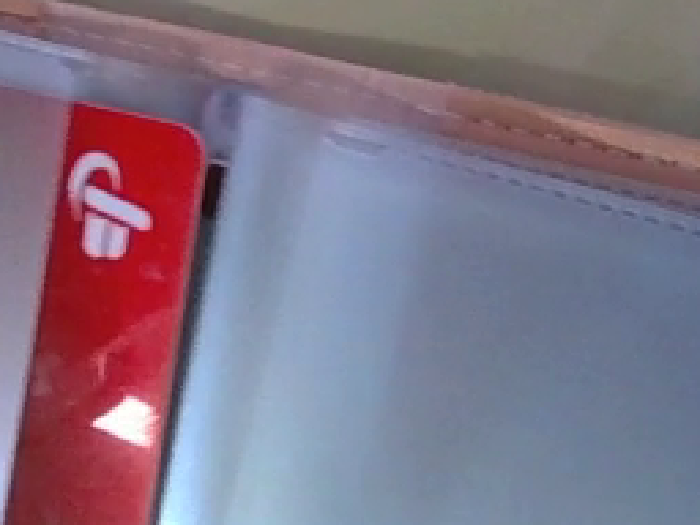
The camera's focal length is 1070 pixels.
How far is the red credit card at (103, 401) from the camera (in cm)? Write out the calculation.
Physical size ≈ 1.6 cm
Opposite edges: (29, 390), (167, 412)
Apparent size = √((167 − 29)² + (412 − 390)²) = 140 px
Distance from the camera = focal length × physical size / apparent size = 1070 × 1.6 / 140 = 12.2 cm
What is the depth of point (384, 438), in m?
0.11
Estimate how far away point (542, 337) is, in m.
0.10
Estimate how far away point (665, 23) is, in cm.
10.0
